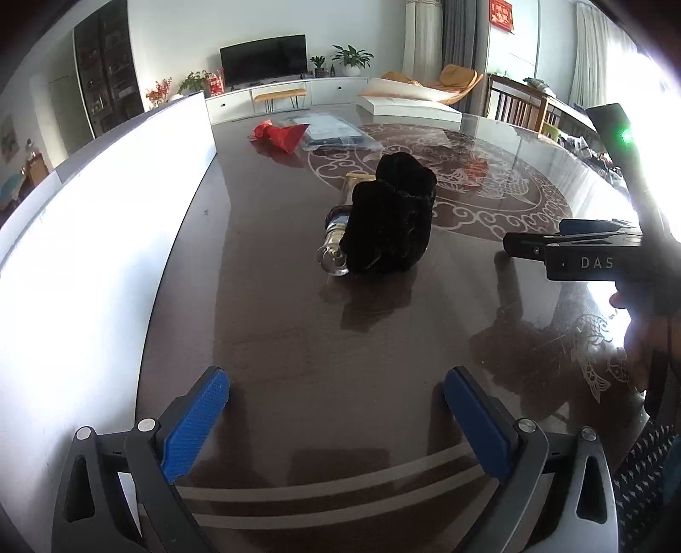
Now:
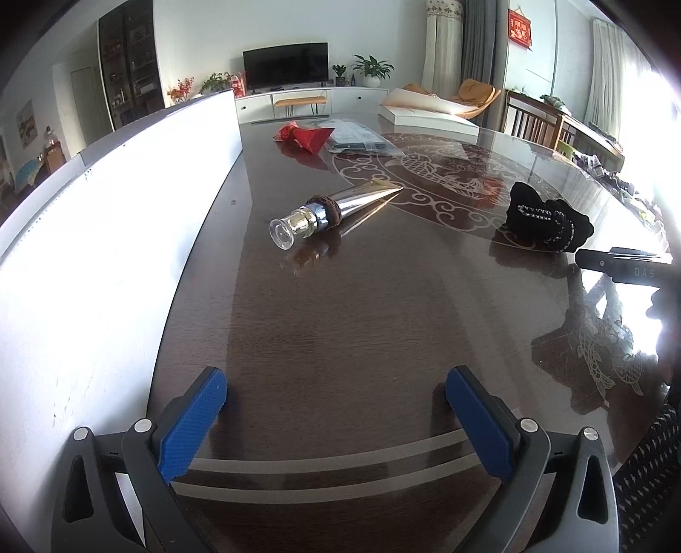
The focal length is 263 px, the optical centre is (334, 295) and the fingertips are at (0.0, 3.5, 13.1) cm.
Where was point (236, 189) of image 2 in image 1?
[212, 192]
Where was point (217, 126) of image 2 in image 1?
[188, 132]
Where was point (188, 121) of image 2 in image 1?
[161, 127]
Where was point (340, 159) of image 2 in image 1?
[316, 157]
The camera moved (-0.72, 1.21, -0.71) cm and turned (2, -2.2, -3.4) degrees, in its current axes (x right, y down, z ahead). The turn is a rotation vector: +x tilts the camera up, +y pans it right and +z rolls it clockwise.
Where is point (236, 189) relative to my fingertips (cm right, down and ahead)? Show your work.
Match in image 1: (212, 192)
Lens distortion: too large to triangulate
Depth by eye ~ 24.5 cm
Right of the camera ~ -10.2 cm
Down from the camera ~ -11.1 cm
Offset = (right, down, depth) - fingertips = (-10.2, -11.1, 24.5) - (0.0, 3.5, 13.1) = (-10.2, -14.6, 11.4) cm
Would the fingertips close on that exact spot? no
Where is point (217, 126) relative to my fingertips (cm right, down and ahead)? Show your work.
Match in image 1: (188, 132)
Lens distortion: too large to triangulate
Depth by eye ~ 21.8 cm
Right of the camera ~ -12.5 cm
Down from the camera ~ -18.2 cm
Offset = (right, down, depth) - fingertips = (-12.5, -18.2, 21.8) - (0.0, 3.5, 13.1) = (-12.5, -21.7, 8.7) cm
Would the fingertips close on that exact spot? no
